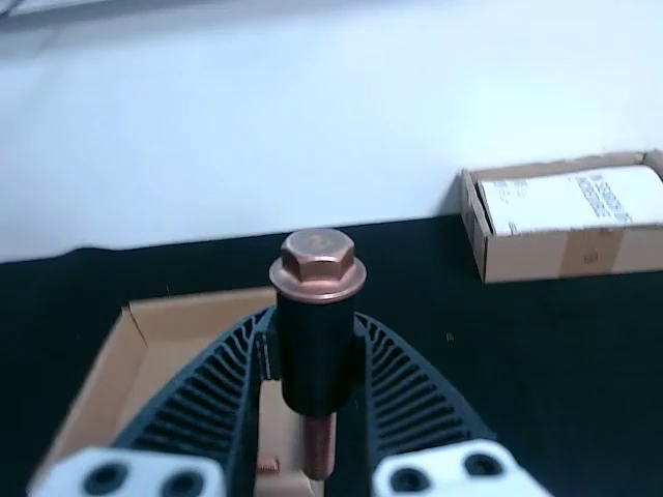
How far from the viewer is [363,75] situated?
0.389 m

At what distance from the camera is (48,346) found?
40.1 centimetres

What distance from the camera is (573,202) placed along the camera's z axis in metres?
0.379

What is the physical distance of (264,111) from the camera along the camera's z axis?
40.9 centimetres

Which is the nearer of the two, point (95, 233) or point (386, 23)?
point (386, 23)

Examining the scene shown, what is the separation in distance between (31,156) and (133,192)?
3.73 inches

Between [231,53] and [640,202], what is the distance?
1.128 feet

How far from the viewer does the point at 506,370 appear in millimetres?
316

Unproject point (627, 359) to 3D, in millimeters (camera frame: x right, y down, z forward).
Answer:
(196, 77, 306)

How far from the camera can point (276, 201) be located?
46.0 cm

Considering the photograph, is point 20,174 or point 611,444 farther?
point 20,174

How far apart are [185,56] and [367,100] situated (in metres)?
0.154

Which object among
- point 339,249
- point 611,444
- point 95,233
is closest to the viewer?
point 339,249

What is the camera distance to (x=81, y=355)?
0.387 m

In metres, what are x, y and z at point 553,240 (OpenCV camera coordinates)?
(0.167, 0.000, 0.347)

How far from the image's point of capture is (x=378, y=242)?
0.443m

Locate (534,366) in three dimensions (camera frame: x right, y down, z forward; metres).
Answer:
(0.138, 0.083, 0.314)

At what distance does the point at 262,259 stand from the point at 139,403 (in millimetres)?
164

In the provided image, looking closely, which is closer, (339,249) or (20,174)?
(339,249)

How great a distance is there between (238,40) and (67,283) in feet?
0.948

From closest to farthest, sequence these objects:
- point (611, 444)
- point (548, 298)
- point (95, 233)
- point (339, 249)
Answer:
point (339, 249)
point (611, 444)
point (548, 298)
point (95, 233)

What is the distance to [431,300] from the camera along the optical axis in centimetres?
37.4

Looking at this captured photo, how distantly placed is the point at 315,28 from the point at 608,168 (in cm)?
27.6
